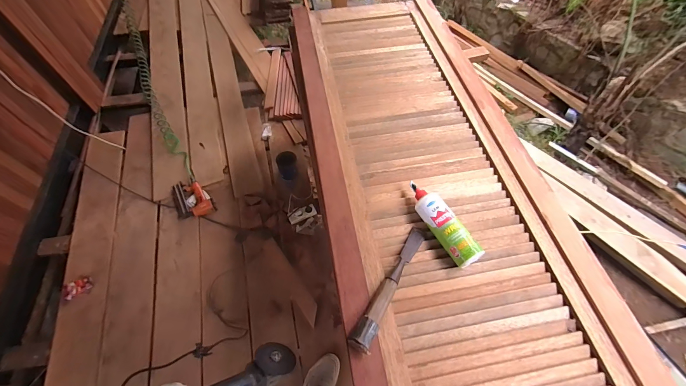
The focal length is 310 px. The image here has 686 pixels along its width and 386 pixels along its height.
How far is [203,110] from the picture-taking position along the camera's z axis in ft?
6.398

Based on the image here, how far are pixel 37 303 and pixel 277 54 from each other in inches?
74.79

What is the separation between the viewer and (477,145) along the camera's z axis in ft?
2.966

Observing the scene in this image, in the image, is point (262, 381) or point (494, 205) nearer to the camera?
point (262, 381)

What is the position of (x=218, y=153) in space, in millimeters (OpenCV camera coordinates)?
(-708, -224, 1733)

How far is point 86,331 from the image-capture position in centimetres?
129.0

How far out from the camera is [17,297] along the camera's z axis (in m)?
1.311

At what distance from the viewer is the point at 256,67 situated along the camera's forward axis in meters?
2.128

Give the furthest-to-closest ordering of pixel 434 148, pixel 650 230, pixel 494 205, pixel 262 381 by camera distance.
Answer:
pixel 650 230, pixel 434 148, pixel 494 205, pixel 262 381

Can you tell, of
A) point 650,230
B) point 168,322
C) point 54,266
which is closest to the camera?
point 168,322

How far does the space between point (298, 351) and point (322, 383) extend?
16.8cm

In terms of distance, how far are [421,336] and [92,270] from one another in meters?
1.542

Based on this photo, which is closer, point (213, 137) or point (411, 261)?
point (411, 261)

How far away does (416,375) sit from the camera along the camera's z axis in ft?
1.950

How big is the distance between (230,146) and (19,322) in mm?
1195

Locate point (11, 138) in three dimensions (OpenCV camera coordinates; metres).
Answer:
(-1.508, -0.249, 1.392)

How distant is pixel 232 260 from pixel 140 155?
88.3 cm

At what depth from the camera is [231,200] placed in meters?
1.592

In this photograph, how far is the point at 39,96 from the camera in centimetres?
155.3

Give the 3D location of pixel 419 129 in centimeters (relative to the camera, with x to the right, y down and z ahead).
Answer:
(23.9, -19.9, 95.3)

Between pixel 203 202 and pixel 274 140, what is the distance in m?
0.529

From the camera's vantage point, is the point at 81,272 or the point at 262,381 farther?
the point at 81,272

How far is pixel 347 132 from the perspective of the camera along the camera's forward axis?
0.926m
